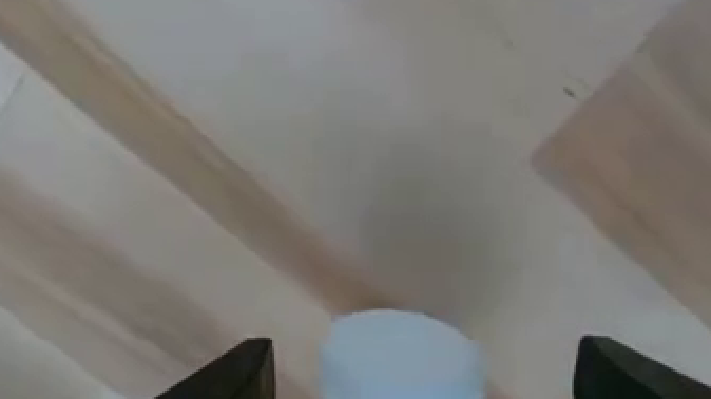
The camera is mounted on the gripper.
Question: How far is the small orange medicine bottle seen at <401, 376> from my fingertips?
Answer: 0.2 inches

